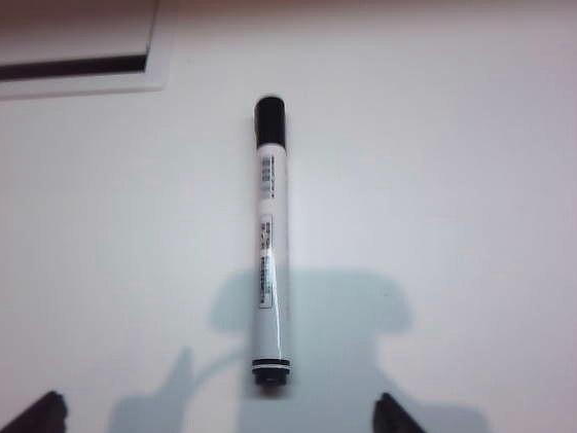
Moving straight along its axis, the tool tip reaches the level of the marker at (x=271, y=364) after 70 millimeters.
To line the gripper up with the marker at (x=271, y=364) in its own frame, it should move 9 millimeters right and 63 millimeters down.
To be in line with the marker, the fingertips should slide 9 millimeters right.
